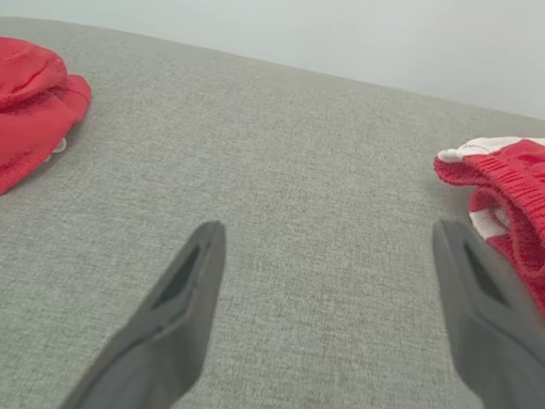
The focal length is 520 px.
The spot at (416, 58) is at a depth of 0.577 metres.
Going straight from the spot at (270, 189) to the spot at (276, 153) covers 0.036 metres.
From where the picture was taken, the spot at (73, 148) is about 0.287 metres away.
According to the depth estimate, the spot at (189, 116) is 0.329 metres from the camera.
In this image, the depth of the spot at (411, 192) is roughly 0.284 metres.
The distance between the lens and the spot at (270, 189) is 0.274 metres.
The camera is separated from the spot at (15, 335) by 0.197 metres.
